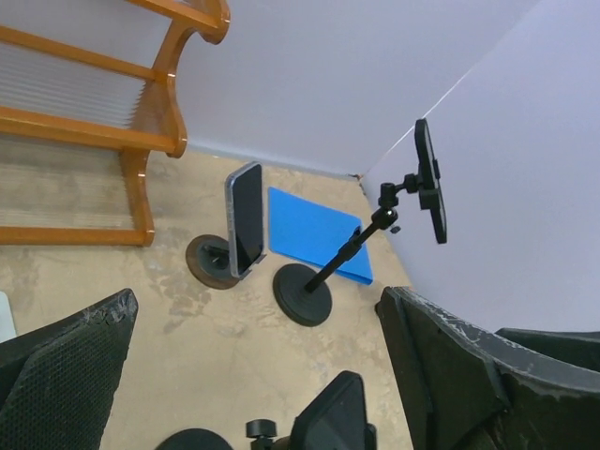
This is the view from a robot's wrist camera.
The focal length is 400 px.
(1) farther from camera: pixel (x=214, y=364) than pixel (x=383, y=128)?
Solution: no
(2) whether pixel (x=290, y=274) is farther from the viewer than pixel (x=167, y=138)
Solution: yes
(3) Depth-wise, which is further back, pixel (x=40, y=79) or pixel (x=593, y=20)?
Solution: The farther one is pixel (x=593, y=20).
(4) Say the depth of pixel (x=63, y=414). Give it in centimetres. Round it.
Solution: I'd estimate 9 centimetres.
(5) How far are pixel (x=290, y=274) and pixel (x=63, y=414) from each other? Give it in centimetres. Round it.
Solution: About 58 centimetres, straight-line.
